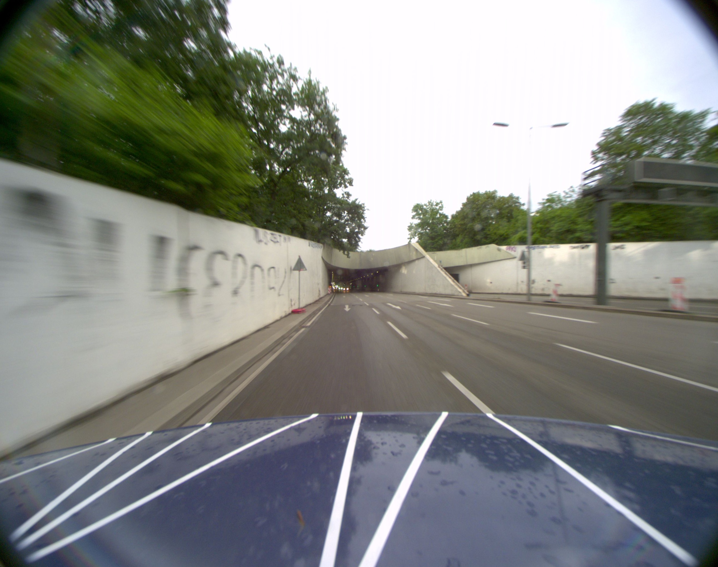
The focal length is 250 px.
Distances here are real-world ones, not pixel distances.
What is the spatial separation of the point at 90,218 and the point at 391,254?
1730 inches

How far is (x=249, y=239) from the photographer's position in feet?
24.6

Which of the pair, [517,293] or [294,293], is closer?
[294,293]

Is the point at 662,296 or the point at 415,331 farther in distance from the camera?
the point at 662,296

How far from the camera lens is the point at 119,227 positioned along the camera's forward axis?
130 inches

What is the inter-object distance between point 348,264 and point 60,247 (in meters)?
49.4

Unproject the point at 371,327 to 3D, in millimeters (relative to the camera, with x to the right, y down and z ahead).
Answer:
(433, 1594, 9879)

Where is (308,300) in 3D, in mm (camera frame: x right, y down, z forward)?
(-3783, 1028, 18235)

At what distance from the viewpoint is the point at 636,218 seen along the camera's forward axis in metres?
23.5

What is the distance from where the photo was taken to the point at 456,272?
51191 millimetres

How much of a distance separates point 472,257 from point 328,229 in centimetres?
2582

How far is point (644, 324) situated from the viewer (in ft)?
27.5

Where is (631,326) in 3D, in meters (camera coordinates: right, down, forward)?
(8.77, 1.31, 8.16)

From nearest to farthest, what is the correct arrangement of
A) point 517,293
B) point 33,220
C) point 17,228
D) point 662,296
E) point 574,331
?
point 17,228 → point 33,220 → point 574,331 → point 662,296 → point 517,293

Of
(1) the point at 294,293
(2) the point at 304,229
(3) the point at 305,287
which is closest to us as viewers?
(1) the point at 294,293

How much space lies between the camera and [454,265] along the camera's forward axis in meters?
48.8

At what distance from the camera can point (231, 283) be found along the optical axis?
6.24 metres

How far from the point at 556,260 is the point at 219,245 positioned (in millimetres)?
34074

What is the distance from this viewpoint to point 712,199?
1254 centimetres

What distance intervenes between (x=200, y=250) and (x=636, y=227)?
131 ft

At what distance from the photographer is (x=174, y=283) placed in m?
4.31

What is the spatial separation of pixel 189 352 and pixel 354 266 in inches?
1931
